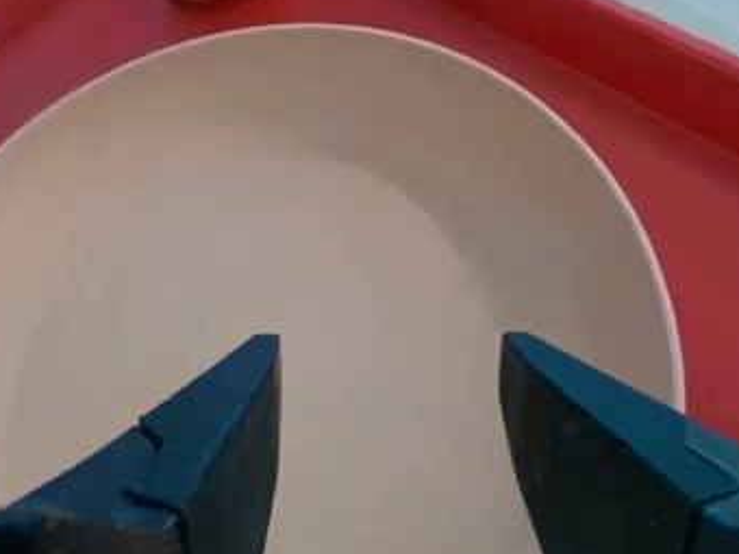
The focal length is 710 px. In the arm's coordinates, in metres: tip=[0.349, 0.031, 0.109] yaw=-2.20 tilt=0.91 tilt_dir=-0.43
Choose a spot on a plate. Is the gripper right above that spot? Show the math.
Plate: at (303, 183)
Where the gripper would land: (461, 496)
Offset right in the image ~ -0.049 m
Offset up in the image ~ 0.115 m
Image right, in the arm's axes = (cos(yaw), sin(yaw)) = (cos(-2.20), sin(-2.20)) = (-0.589, -0.808)
Image up, in the arm's axes = (-sin(yaw), cos(yaw)) = (0.808, -0.589)
Move = offset right * image right + offset up * image up = -0.049 * (-0.589, -0.808) + 0.115 * (0.808, -0.589) = (0.122, -0.028) m
Target = tip + move = (0.349, 0.031) + (0.122, -0.028) = (0.471, 0.003) m
Distance to move = sqrt(0.122**2 + (-0.028)**2) = 0.125 m
Lined up (within 0.02 m)? 0.125 >= 0.02, so no
